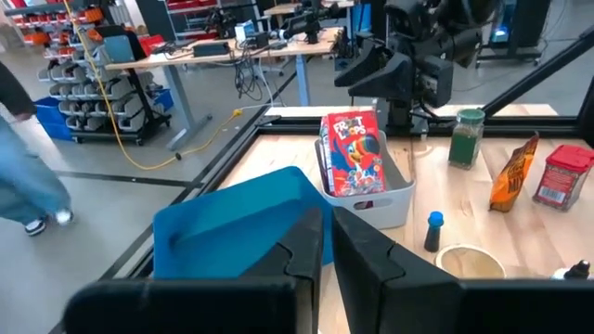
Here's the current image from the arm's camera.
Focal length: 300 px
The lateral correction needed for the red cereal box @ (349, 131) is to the right.
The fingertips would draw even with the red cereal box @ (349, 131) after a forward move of 327 mm.
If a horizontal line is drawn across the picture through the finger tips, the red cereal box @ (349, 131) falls above it.
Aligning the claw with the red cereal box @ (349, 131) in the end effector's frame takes 60 mm to the right and 39 mm down.
